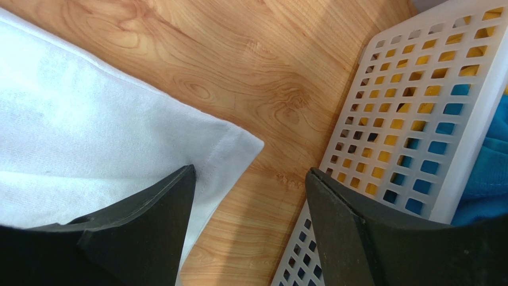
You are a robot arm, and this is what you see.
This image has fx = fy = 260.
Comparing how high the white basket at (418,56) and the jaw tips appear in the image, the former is higher.
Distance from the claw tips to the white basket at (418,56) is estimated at 13 centimetres.
